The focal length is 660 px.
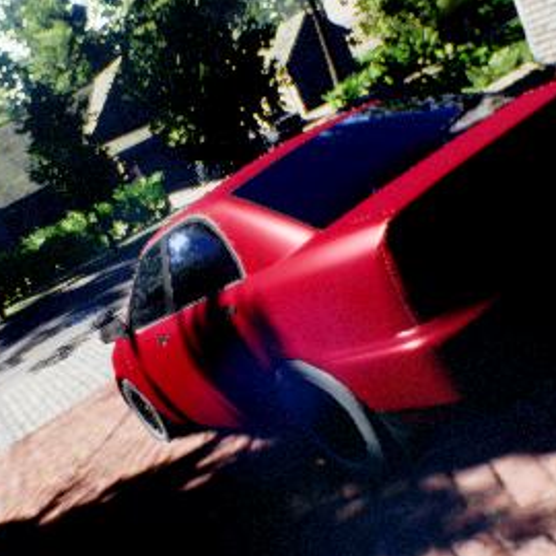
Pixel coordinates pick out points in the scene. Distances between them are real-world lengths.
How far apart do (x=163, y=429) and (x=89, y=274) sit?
59.9 ft

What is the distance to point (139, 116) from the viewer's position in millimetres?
37510

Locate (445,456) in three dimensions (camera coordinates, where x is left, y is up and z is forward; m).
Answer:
(-0.72, -0.79, 3.02)

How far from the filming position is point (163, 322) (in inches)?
171

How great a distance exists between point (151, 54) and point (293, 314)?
13.8m

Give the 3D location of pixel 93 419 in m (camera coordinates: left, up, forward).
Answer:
(2.51, -1.90, 8.58)

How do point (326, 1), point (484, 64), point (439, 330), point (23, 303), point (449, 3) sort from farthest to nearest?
point (326, 1) → point (23, 303) → point (449, 3) → point (484, 64) → point (439, 330)

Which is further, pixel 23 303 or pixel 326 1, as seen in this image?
pixel 326 1

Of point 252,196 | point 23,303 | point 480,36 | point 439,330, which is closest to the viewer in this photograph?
point 439,330

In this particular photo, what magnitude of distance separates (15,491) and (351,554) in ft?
18.4

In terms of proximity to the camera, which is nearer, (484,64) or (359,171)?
(359,171)

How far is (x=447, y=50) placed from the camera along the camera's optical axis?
39.2 metres

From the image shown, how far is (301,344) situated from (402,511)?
801 mm

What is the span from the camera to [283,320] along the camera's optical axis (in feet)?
9.73

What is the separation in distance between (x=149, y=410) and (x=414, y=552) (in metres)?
3.63

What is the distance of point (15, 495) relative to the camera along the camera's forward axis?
22.6ft

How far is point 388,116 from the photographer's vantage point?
11.6 ft

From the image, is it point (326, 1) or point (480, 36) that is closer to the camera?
point (480, 36)

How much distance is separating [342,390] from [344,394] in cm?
2

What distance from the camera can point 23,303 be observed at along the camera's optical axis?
22761 mm

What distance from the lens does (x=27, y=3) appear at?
6961cm

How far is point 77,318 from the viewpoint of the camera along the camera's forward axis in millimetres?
16690

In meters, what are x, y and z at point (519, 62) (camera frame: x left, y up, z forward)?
(-3.72, 3.38, 10.98)
